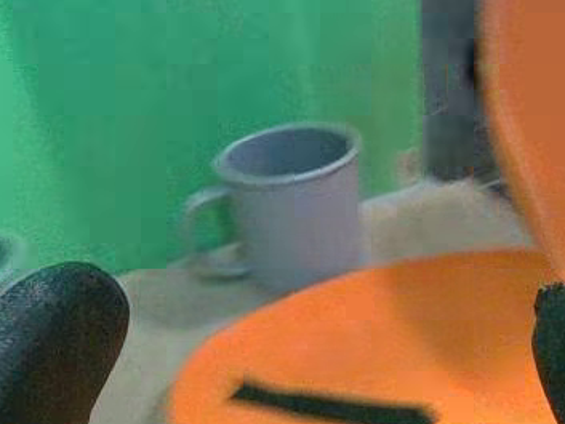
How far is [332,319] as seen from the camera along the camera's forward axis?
0.339 meters

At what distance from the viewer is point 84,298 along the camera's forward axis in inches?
3.35

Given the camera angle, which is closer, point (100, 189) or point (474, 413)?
point (474, 413)

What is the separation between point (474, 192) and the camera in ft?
1.543

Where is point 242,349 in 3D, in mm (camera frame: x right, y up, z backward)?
(-21, -71, -329)

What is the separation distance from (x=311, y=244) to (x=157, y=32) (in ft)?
0.514

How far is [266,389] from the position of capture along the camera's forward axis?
0.304 metres

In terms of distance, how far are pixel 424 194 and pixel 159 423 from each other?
0.862ft

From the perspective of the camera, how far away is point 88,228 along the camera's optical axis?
41.9 cm

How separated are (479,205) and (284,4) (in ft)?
0.621

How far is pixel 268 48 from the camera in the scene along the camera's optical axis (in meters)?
0.419

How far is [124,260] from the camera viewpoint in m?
0.436

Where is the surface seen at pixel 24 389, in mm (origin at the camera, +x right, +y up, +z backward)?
(-27, -19, -67)

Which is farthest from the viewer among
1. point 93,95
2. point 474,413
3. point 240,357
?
point 93,95

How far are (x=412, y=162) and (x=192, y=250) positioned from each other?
0.584 ft

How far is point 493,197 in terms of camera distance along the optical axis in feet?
1.504

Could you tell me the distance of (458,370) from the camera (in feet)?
0.973

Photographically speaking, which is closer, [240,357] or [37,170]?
[240,357]

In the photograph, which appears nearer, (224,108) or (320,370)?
(320,370)

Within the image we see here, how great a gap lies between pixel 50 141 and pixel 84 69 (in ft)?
0.157

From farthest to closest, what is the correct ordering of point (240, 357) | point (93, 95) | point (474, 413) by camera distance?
1. point (93, 95)
2. point (240, 357)
3. point (474, 413)

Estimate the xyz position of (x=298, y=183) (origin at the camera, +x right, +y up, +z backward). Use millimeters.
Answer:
(8, 15, -357)

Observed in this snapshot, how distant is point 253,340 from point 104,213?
0.147 metres
